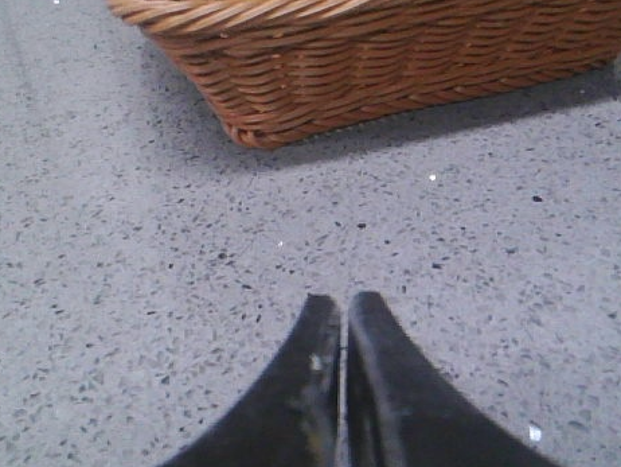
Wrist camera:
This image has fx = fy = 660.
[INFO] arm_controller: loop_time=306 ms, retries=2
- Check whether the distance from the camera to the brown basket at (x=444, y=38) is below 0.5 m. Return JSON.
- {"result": true}
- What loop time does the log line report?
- The log line reports a loop time of 306 ms.
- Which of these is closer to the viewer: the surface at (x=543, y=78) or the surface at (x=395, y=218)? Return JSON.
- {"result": "surface at (x=395, y=218)"}
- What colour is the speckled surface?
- Light grey with dark specks
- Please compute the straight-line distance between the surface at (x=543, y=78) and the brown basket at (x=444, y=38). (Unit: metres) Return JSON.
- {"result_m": 0.072}
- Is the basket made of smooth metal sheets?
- No, the basket is woven from wicker-like strands.
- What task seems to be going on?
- The gripper is over the surface near a container, but it isn't clear what task is under way.
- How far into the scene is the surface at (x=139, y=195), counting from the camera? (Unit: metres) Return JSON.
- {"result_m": 0.237}
